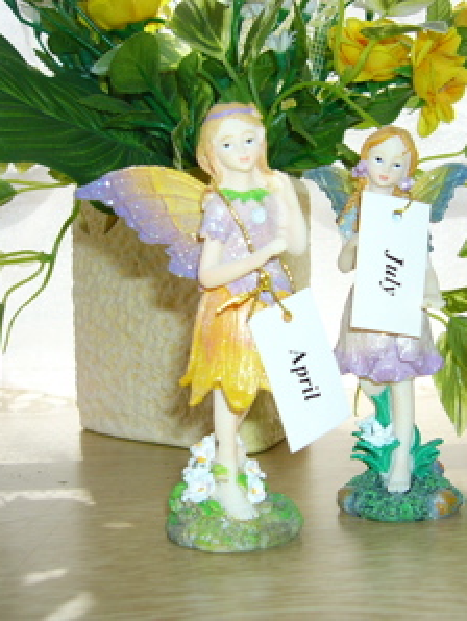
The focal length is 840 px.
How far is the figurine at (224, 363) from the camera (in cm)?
29.3
